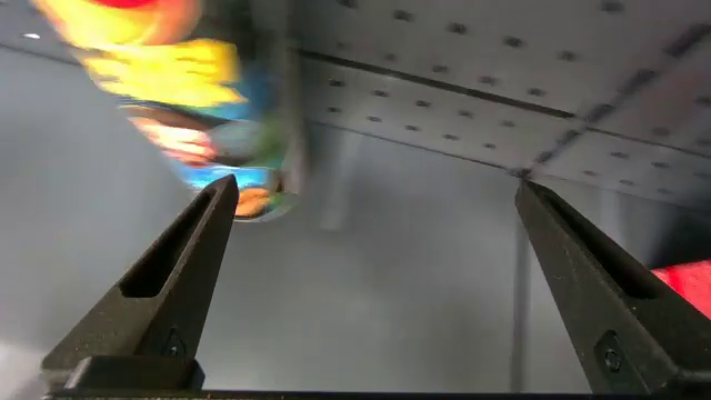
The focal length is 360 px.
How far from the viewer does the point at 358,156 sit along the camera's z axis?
0.819 ft

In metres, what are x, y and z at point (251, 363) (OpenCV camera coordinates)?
(-0.055, 0.088, 0.194)

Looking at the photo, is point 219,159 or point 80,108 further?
point 80,108

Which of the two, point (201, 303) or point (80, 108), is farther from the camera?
point (80, 108)

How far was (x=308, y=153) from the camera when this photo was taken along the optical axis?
24.6 cm

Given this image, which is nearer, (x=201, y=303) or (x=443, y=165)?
(x=201, y=303)

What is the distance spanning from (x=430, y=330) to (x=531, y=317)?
6.5 cm

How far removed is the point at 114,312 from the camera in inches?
2.71

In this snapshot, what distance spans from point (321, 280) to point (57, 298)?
0.144 metres

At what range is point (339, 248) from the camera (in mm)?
225

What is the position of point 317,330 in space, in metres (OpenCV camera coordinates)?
(-0.021, 0.074, 0.204)

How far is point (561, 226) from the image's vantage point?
0.097 m

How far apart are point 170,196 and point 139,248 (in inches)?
1.42

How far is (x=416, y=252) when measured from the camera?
0.753 feet

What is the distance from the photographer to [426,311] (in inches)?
8.46

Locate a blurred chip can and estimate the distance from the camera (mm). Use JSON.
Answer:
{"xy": [211, 122], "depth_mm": 146}

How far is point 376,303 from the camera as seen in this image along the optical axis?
0.213 meters

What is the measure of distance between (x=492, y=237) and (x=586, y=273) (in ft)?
0.516
